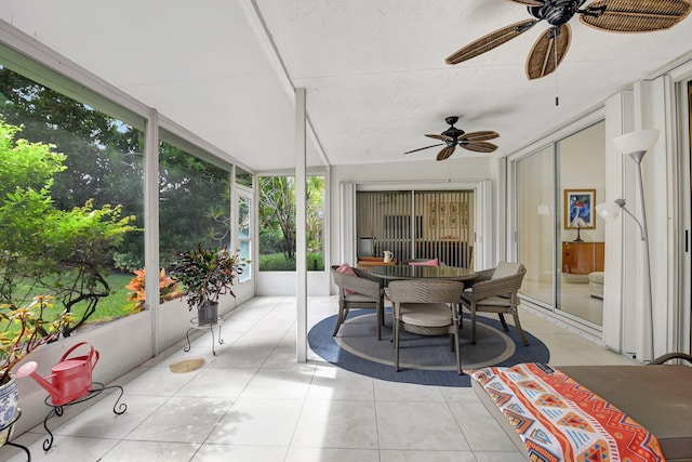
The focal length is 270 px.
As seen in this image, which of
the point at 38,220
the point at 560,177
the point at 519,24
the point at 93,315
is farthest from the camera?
the point at 560,177

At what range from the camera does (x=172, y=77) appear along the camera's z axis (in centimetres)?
227

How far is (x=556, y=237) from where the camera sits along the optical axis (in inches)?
147

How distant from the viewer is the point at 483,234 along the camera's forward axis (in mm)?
5035

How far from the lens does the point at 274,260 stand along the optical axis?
542 centimetres

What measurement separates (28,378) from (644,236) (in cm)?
477

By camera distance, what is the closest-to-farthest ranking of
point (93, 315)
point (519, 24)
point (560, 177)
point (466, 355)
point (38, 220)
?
1. point (519, 24)
2. point (38, 220)
3. point (93, 315)
4. point (466, 355)
5. point (560, 177)

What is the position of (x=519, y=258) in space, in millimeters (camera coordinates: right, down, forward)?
(2927, 456, 4535)

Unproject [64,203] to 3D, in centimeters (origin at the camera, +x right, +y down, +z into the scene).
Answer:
(-211, -20, 201)

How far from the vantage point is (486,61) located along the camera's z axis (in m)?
2.18

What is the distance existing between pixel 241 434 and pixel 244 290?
135 inches

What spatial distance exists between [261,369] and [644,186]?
12.8ft

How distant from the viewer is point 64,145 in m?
2.03

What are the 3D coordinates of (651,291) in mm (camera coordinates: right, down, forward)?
(2729, 541, 2402)

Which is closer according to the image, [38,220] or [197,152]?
[38,220]

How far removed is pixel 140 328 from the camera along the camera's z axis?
8.51 ft

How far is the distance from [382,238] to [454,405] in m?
3.92

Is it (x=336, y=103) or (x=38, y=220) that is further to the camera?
(x=336, y=103)

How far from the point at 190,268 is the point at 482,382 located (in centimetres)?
269

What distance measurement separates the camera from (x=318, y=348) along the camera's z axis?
2.88 m

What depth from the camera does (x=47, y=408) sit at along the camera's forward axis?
1.83 metres

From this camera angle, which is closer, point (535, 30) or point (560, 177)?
point (535, 30)

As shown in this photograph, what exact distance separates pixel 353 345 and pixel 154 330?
2065mm
